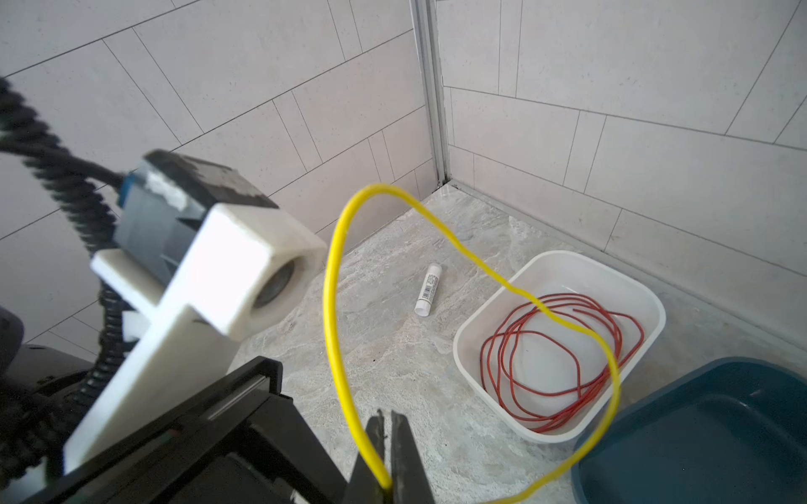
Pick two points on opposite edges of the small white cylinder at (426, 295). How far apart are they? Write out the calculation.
True span: about 9.8 cm
Edges: (420, 316), (436, 263)
Apparent span = sqrt((436 - 420)^2 + (316 - 263)^2) = 55 px
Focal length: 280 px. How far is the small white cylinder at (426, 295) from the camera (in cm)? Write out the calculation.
Depth = focal length * true span / apparent span = 280 * 9.8 / 55 = 49.9 cm
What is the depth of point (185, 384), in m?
0.100
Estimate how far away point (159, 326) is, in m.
0.075
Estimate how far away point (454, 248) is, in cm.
56.7
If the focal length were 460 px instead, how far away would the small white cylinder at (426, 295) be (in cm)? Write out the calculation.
Depth = focal length * true span / apparent span = 460 * 9.8 / 55 = 82.0 cm
